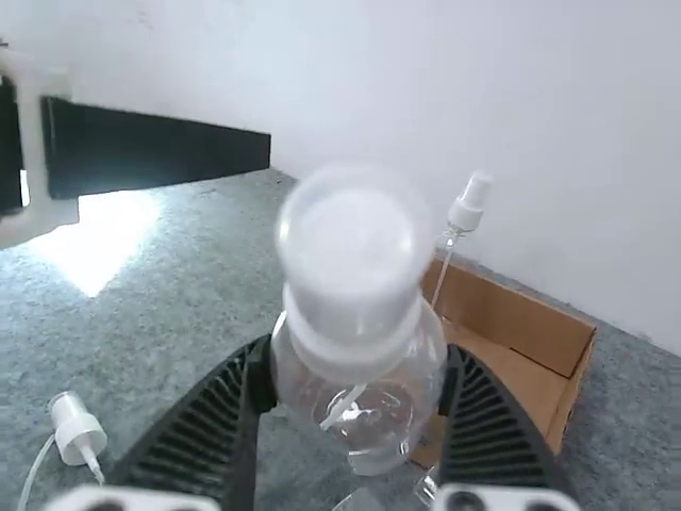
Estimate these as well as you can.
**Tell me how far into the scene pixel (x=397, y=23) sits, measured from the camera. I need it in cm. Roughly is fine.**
50 centimeters.

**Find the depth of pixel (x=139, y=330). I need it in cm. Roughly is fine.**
37 centimeters.

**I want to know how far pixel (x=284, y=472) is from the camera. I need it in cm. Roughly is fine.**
28 centimeters.

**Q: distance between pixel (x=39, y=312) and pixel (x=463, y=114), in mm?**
421 millimeters.

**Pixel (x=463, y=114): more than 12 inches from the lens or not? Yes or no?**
Yes.

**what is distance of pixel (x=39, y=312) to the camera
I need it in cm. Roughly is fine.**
37 centimeters.

